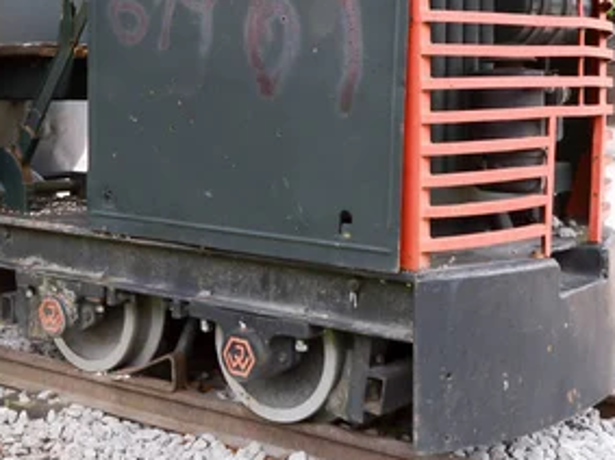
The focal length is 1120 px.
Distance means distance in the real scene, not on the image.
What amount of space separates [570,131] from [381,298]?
1.62 m

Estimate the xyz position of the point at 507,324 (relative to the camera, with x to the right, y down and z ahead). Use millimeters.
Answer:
(776, 366, 4470)

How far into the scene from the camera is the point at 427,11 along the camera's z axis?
411 cm

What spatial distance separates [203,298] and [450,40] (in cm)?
158

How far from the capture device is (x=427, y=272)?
428 centimetres

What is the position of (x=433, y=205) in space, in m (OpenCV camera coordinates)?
(0.51, -0.10, 4.63)

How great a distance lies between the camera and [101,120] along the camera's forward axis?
5.23 meters

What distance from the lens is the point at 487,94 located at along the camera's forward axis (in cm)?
455

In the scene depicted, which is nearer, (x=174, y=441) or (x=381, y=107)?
(x=381, y=107)

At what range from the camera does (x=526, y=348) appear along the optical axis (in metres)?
4.56

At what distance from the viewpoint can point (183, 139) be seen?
4.90 metres

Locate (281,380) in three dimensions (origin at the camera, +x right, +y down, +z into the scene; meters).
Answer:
(-0.12, 0.68, 5.14)

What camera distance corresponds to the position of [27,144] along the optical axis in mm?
6154

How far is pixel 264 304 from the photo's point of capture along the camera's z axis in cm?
484

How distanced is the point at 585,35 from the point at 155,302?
238 cm

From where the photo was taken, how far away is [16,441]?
5.09 meters

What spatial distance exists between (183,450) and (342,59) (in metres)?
1.88

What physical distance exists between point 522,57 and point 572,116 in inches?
27.7

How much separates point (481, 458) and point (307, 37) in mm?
1921

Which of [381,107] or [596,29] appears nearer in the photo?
[381,107]
